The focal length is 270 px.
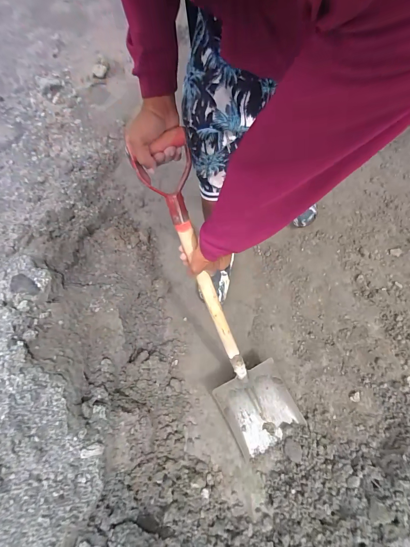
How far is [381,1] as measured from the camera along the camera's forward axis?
0.411ft

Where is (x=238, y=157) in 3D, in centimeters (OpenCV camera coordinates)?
(4.7, -15.9, 37.2)

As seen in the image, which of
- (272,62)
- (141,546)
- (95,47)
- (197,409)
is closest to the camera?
(272,62)

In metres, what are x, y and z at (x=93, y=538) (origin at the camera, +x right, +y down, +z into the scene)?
(-0.299, 0.707, 0.725)

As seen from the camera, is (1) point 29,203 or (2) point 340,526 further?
(1) point 29,203

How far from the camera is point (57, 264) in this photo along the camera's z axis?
0.971 m

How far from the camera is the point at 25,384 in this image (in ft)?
2.362

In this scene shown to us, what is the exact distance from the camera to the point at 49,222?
3.720ft

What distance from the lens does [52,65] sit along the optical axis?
1665 mm

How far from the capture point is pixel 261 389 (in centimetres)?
95.5

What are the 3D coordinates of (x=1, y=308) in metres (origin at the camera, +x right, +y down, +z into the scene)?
(-0.588, 0.101, 0.784)

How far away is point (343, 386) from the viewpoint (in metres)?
1.006

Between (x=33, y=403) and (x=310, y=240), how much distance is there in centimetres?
113.0

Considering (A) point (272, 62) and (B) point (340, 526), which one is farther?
(B) point (340, 526)

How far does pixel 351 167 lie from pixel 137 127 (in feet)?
1.144

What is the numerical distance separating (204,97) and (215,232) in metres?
0.238

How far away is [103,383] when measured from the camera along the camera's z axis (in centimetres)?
85.1

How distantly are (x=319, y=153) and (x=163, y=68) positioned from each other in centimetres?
32.8

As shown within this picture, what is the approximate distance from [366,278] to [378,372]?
36.4 centimetres

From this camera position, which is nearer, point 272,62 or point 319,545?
point 272,62

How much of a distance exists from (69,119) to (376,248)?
1685 millimetres

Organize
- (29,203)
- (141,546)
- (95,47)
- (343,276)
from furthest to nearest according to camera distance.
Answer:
(95,47), (29,203), (343,276), (141,546)

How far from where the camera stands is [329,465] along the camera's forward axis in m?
0.896
